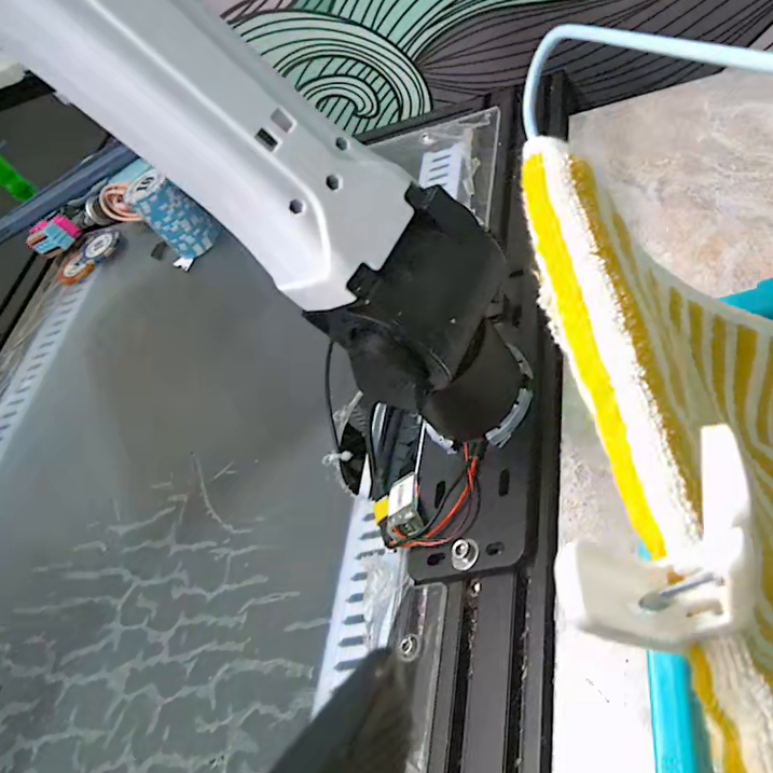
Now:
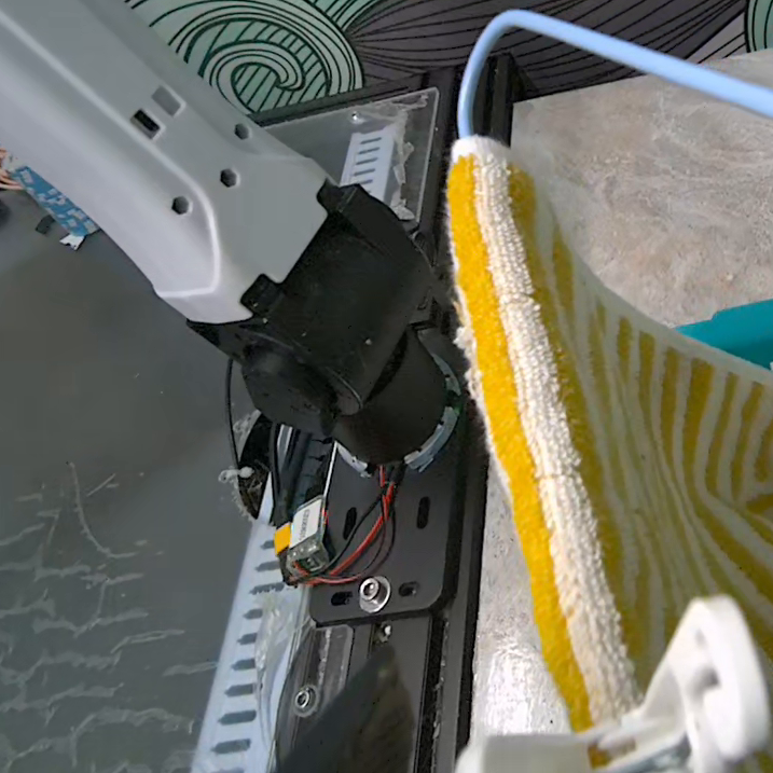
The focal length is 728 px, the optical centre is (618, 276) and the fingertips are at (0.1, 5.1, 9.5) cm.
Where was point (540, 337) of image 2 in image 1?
[611, 287]
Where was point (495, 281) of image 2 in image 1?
[567, 247]
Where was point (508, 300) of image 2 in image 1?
[579, 259]
